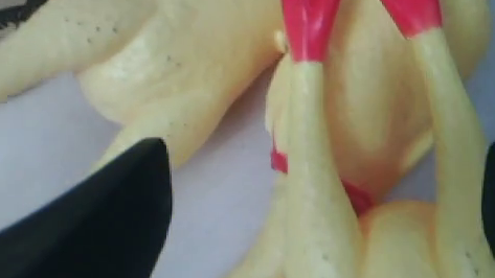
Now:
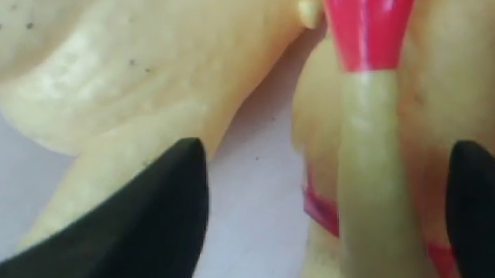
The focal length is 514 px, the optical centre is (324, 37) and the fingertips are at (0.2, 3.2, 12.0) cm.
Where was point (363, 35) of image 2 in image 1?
[305, 40]
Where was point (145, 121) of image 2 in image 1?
[173, 99]
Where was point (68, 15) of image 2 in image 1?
[136, 25]
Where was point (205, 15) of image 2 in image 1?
[214, 34]
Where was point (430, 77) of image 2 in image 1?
[348, 73]
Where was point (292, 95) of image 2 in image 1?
[267, 90]
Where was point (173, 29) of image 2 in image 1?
[194, 41]
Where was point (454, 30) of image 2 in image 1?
[362, 45]
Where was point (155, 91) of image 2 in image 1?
[181, 79]
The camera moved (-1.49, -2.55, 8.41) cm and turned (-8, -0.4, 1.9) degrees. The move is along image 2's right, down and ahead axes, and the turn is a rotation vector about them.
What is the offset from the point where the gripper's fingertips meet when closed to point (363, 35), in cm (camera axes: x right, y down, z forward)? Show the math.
Same point in image 1: (305, 40)
Lens distortion: small
With the camera's turn undone = (305, 40) rotated by (8, 0.4, -1.9) degrees = (307, -32)
Disparity in y = -32 − 35 = -67 px
Pixels from centre = -32 − 37 = -69 px
Depth = (focal length × move down − pixels from centre × move ahead) ÷ disparity = (514 × (-2.55) − (-69) × 8.41) ÷ (-67) = (-1310.7 − (-580.29)) ÷ (-67) = -730.41 ÷ (-67) = 10.9 cm
Right of the camera = (x − centre x) × depth ÷ focal length = (363 − 324) × 10.9 ÷ 514 = 0.8 cm
Down from the camera = (y − centre y) × depth ÷ focal length = (35 − 37) × 10.9 ÷ 514 = 0.0 cm
Offset = (right, down, depth) − fingertips = (0.8, 0.0, 10.9) − (0.2, 3.2, 12.0) = (0.6, -3.2, -1.1) cm
Would the fingertips close on that exact spot? no
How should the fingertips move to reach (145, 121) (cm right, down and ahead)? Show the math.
Same point in image 1: (173, 99)
Lens distortion: small
With the camera's turn undone = (173, 99) rotated by (8, 0.4, -1.9) degrees = (179, 32)
Disparity in y = 32 − 121 = -89 px
Pixels from centre = 32 − 37 = -5 px
Depth = (focal length × move down − pixels from centre × move ahead) ÷ disparity = (514 × (-2.55) − (-5) × 8.41) ÷ (-89) = (-1310.7 − (-42.05)) ÷ (-89) = -1268.65 ÷ (-89) = 14.3 cm
Right of the camera = (x − centre x) × depth ÷ focal length = (145 − 324) × 14.3 ÷ 514 = -5.0 cm
Down from the camera = (y − centre y) × depth ÷ focal length = (121 − 37) × 14.3 ÷ 514 = 2.3 cm
Offset = (right, down, depth) − fingertips = (-5.0, 2.3, 14.3) − (0.2, 3.2, 12.0) = (-5.2, -0.9, 2.3) cm
Would the fingertips close on that exact spot? no
